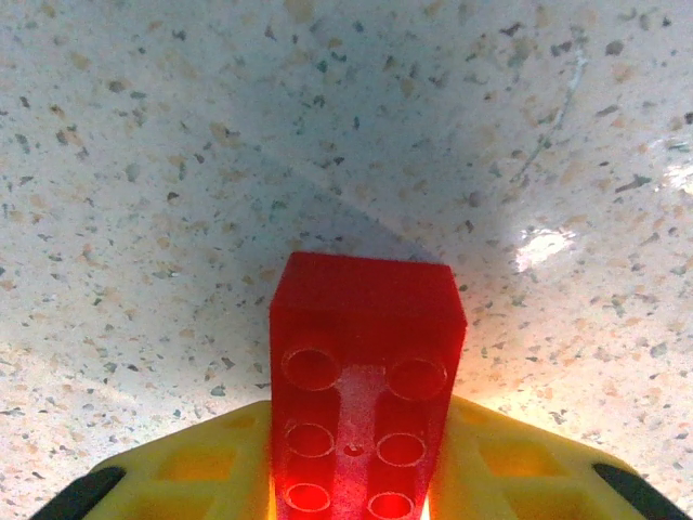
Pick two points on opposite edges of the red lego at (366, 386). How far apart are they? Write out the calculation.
Physical size ≈ 3.1 cm
Edges: (272, 386), (452, 386)
Apparent size = 452 − 272 = 180 px
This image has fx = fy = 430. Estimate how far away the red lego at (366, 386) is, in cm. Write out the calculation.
Distance = focal length × physical size ÷ apparent size = 430 × 3.1 ÷ 180 = 7.4 cm
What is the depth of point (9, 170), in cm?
8.1
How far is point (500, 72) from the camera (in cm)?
6.6
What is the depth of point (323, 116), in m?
0.072
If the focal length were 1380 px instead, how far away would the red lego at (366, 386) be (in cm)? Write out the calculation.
Distance = focal length × physical size ÷ apparent size = 1380 × 3.1 ÷ 180 = 23.8 cm
